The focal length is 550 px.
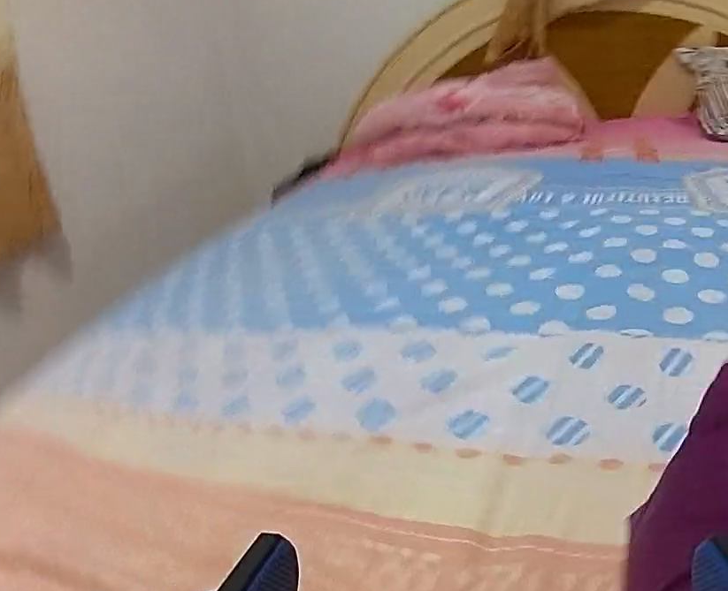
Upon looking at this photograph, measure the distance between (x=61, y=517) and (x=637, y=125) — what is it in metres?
1.53

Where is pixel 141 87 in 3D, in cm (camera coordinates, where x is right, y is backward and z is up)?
(-82.3, -174.9, 75.9)

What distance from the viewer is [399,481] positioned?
344mm

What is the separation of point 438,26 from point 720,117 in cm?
93.1

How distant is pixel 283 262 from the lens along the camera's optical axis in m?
0.83

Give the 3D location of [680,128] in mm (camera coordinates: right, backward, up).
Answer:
(804, -1234, 483)

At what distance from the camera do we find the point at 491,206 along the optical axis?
85.0 cm

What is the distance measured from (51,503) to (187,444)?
148mm

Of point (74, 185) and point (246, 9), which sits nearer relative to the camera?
point (74, 185)

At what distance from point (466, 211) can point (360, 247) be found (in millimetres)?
187

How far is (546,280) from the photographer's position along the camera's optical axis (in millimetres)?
567

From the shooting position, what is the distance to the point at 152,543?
0.34m

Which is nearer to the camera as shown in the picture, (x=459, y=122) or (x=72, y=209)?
(x=459, y=122)

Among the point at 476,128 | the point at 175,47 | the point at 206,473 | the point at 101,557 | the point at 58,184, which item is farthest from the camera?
the point at 175,47

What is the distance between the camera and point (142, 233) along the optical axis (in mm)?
1831

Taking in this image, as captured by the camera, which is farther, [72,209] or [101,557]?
[72,209]

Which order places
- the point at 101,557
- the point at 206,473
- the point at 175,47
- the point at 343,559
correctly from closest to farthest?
the point at 343,559 → the point at 101,557 → the point at 206,473 → the point at 175,47

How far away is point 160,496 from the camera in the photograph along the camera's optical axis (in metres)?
0.39

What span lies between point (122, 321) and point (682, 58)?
155.2 cm

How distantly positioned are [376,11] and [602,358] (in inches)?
66.90

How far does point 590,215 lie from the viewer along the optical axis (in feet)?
2.40

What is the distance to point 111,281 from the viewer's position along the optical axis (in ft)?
5.63

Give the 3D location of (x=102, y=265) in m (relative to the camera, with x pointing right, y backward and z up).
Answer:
(-0.883, -1.681, 0.131)
